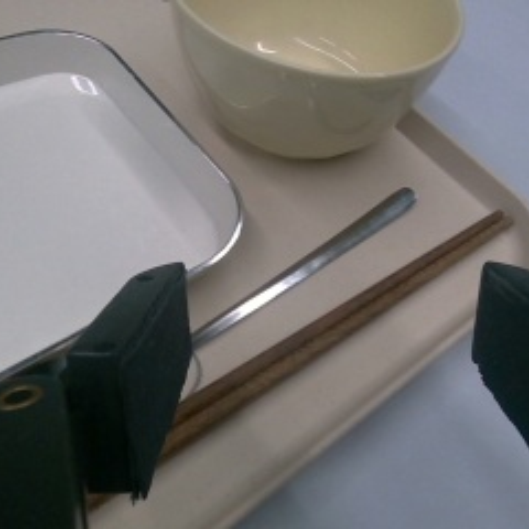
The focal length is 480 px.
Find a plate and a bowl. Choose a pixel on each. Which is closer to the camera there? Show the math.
Plate: pixel (23, 184), depth: about 19.5 cm
Bowl: pixel (316, 71), depth: about 15.9 cm
Comparison: 15.9 < 19.5
Closer: bowl
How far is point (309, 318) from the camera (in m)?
0.181
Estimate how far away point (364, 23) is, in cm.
24.0
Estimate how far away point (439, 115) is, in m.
0.267
